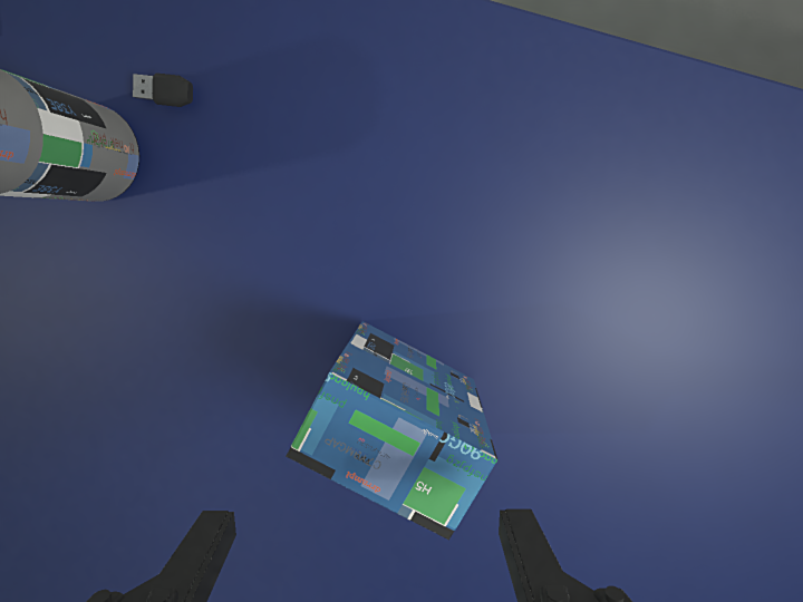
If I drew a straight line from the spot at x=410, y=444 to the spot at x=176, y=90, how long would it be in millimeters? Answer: 222 millimetres
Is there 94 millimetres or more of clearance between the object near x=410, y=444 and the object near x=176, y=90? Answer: yep
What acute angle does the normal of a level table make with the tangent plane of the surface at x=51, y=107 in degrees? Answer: 0°
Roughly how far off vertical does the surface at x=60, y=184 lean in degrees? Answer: 0°
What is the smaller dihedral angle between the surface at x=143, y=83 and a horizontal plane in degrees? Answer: 0°
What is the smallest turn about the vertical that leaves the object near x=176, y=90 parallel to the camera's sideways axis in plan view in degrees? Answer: 7°
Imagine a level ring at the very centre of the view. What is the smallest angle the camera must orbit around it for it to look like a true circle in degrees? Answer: 10°
